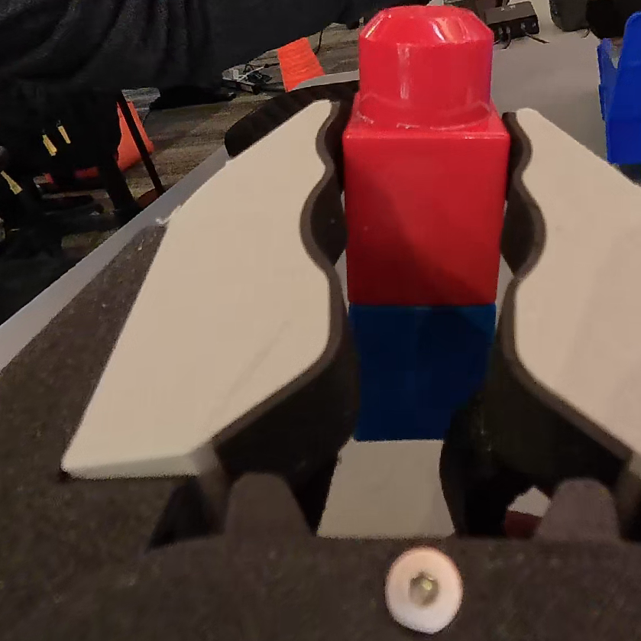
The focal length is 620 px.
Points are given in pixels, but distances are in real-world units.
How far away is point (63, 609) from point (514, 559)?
36mm

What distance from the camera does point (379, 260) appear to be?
124 mm

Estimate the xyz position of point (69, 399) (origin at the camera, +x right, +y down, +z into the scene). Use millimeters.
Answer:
(-26, 7, 77)

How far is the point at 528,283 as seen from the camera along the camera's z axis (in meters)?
0.081

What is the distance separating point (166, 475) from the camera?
7.0 cm

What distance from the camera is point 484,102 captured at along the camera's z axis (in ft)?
0.354

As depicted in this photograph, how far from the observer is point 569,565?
0.180ft

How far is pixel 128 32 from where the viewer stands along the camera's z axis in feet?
1.213

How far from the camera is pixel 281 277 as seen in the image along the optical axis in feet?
0.284

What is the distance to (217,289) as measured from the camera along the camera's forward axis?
0.086 metres

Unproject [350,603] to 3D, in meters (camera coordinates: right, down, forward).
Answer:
(0.003, 0.021, 0.056)

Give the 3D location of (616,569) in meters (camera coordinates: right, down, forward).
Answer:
(0.025, 0.020, 0.054)

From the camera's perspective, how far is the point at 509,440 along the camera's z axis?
7.7 cm
